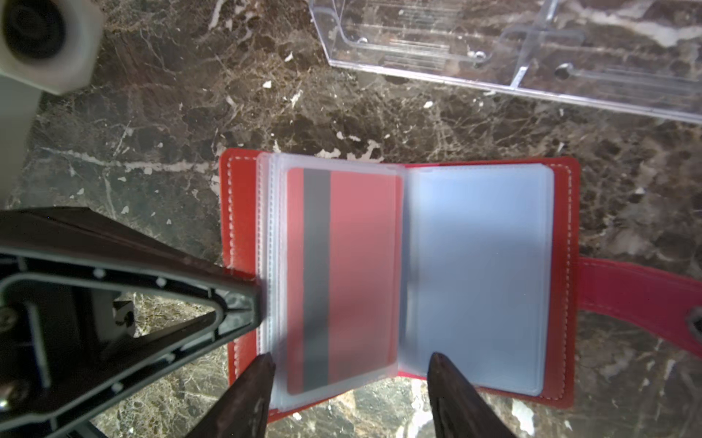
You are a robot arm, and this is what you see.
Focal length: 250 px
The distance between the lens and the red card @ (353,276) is 98 millimeters.
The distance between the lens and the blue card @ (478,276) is 115 millimeters.
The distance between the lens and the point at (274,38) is 156 millimeters.
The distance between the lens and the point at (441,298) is 119 millimeters.
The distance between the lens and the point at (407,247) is 124 millimeters.
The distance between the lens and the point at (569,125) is 113 millimeters.
